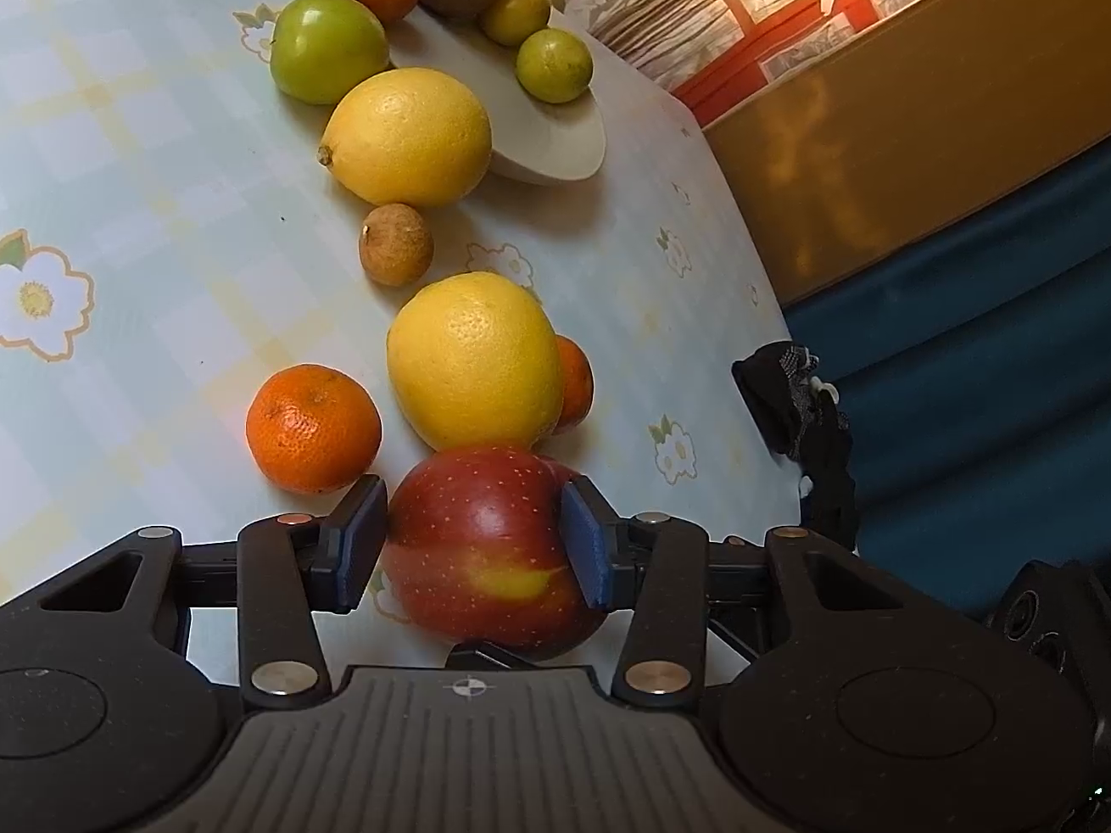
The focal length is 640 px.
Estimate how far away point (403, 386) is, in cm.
19.3
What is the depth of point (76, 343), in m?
0.14
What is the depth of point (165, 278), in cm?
17.1
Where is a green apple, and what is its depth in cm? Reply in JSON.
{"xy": [327, 47], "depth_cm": 21.1}
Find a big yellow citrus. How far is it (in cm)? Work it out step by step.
Pixel: (476, 361)
Endpoints: (400, 408), (552, 327)
Apparent size = sqrt((552 - 400)^2 + (408 - 327)^2) = 172 px
Physical size: about 5.3 cm
Depth = focal length * physical size / apparent size = 640 * 5.3 / 172 = 19.7 cm
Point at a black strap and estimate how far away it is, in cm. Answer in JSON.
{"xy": [794, 404], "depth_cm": 43.2}
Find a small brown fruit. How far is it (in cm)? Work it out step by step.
Pixel: (397, 244)
Endpoints: (396, 203), (396, 287)
Apparent size = 287 - 203 = 84 px
Physical size: about 3.0 cm
Depth = focal length * physical size / apparent size = 640 * 3.0 / 84 = 22.9 cm
